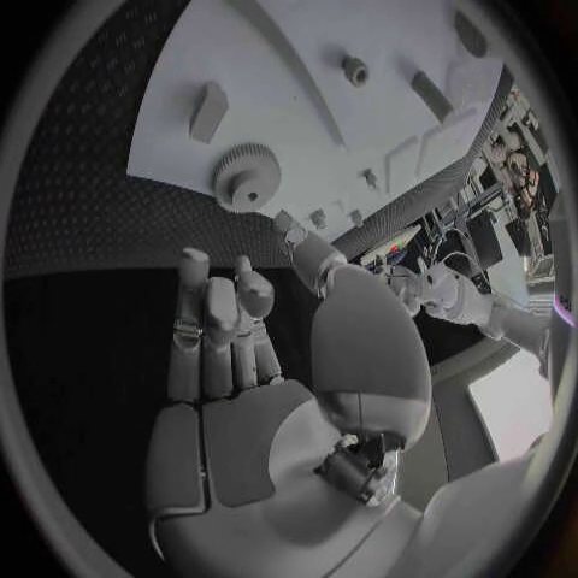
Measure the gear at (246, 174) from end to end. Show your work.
Actual size ≈ 4.8 cm
Edge pixels: (246, 145), (246, 212)
Size in pixels = 212 - 145 = 67 px
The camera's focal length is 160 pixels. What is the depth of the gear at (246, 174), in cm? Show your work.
Distance = focal length * actual size / size in pixels = 160 * 4.8 / 67 = 11.5 cm
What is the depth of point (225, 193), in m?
0.121
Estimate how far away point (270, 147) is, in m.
0.113
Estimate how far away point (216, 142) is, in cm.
9.1
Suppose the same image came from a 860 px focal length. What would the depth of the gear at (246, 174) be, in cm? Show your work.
Distance = focal length * actual size / size in pixels = 860 * 4.8 / 67 = 61.6 cm
